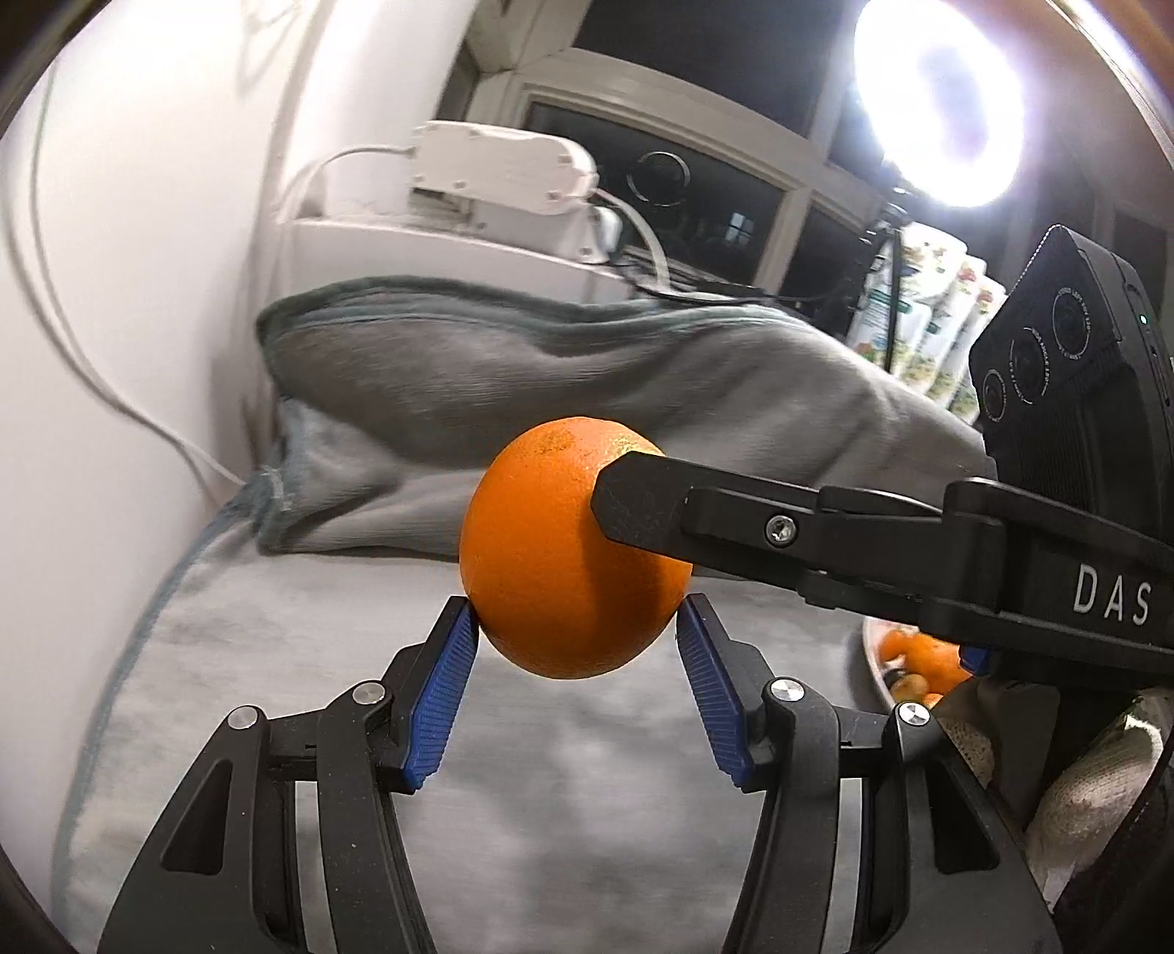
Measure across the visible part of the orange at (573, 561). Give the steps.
Real span ≈ 6.7 cm
Edges: (536, 426), (604, 672)
Span in the image = √((604 − 536)² + (672 − 426)²) = 255 px
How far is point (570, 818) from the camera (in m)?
0.16
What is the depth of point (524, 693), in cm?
21.6
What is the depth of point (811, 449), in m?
0.28
